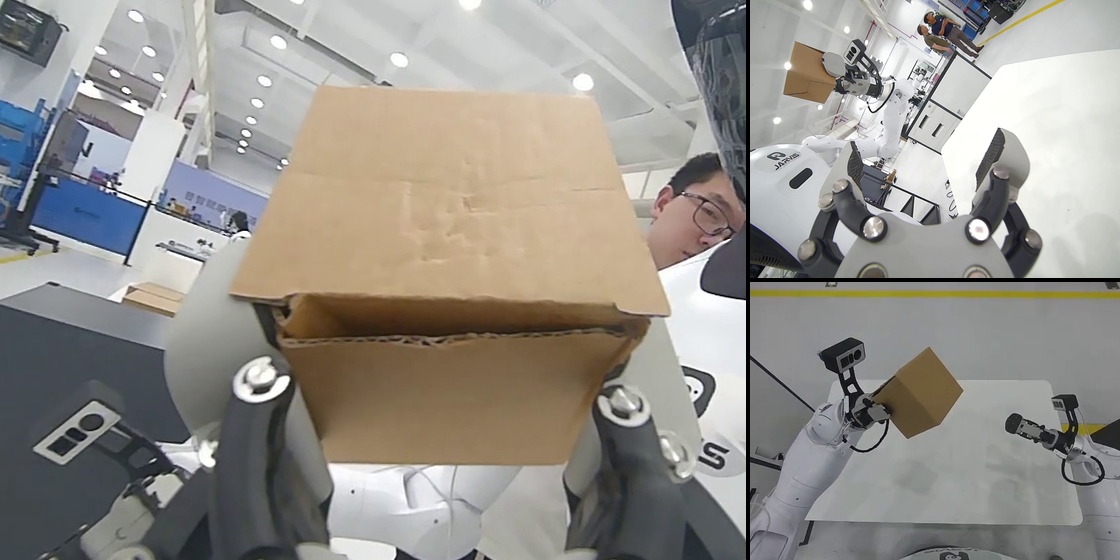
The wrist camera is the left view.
Question: Tell me the width of the carton near (x=445, y=269) in the real world. Answer in m. Digits only.
Answer: 0.086

Question: Estimate the distance from the camera to the carton near (x=445, y=269). Answer in m. Digits only.
Answer: 0.096

